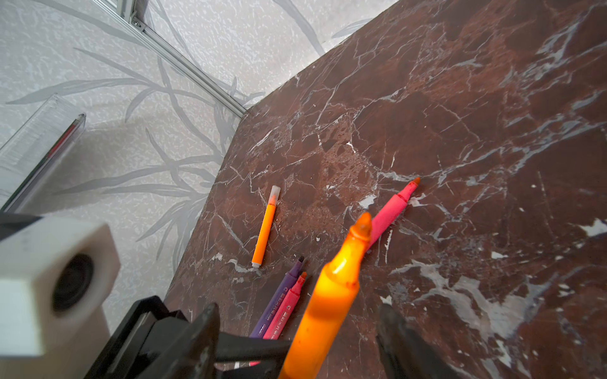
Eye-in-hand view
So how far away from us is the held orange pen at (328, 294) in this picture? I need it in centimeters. 8.1 cm
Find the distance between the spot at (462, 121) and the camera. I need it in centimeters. 21.2 cm
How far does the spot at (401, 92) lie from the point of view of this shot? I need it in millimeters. 285 mm
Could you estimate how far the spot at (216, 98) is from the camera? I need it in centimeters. 76.4 cm
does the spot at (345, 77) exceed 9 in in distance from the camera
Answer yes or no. yes
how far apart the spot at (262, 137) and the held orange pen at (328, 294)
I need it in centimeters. 51.6 cm
